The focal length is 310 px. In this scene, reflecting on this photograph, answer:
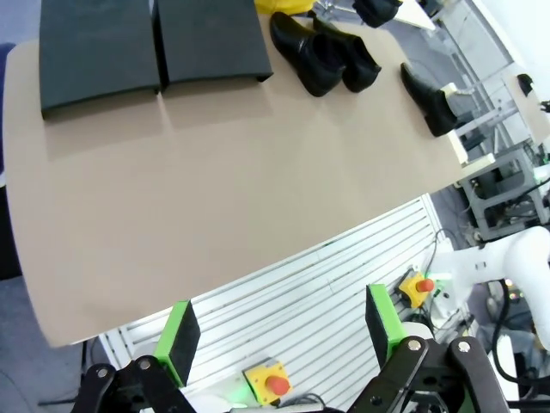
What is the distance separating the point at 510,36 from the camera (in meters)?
2.553

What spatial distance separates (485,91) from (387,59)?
134.94 inches

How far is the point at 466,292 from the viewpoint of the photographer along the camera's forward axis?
0.816 meters

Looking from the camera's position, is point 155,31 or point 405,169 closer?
point 155,31

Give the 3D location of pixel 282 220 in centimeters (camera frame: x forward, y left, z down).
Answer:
(58.5, -1.0, 1.8)

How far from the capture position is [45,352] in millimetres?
882

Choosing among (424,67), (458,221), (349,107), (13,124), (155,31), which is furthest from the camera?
(424,67)

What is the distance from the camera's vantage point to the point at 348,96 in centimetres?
76.4

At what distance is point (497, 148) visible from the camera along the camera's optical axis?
10.139ft

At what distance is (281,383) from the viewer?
21.29 inches

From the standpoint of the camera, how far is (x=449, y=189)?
7.858 feet

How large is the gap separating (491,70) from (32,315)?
4.785m

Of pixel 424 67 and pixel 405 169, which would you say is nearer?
pixel 405 169

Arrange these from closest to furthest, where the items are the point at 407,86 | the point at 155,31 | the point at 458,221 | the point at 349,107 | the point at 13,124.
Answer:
the point at 13,124
the point at 155,31
the point at 349,107
the point at 407,86
the point at 458,221

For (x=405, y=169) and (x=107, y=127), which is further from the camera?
(x=405, y=169)

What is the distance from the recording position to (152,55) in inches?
18.47

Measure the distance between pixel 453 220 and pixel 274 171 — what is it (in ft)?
7.403

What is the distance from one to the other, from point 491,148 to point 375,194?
3.286 metres

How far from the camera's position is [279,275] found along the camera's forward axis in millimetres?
708

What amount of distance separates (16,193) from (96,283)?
20.7 cm

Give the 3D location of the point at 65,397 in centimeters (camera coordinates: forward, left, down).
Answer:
(85.2, 81.4, 71.7)

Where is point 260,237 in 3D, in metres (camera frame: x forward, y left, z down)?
(0.557, 0.028, 0.048)

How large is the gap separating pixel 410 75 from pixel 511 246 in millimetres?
604
